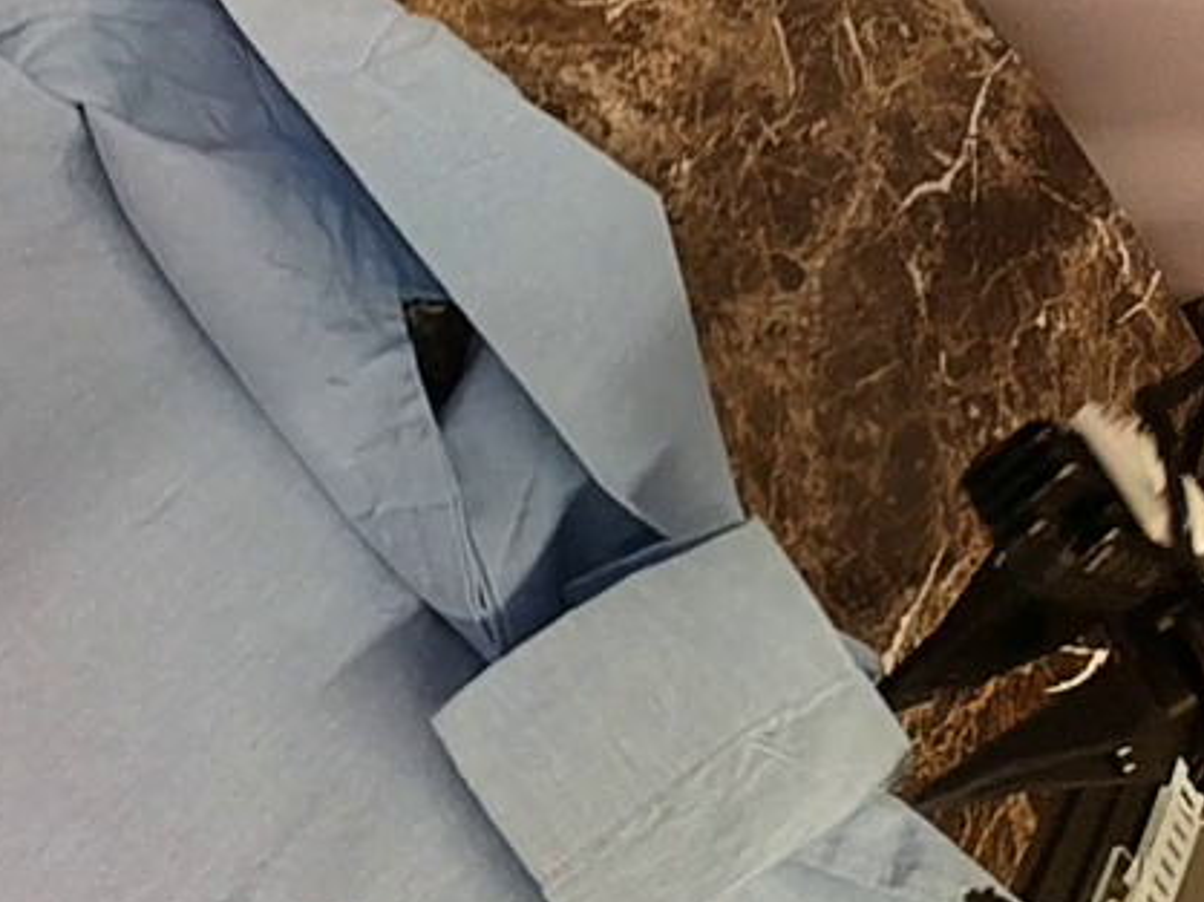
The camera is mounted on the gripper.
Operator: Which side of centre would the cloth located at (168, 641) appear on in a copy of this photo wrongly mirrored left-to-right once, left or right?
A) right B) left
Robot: A) right
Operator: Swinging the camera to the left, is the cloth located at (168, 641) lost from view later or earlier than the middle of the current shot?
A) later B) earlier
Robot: A) later
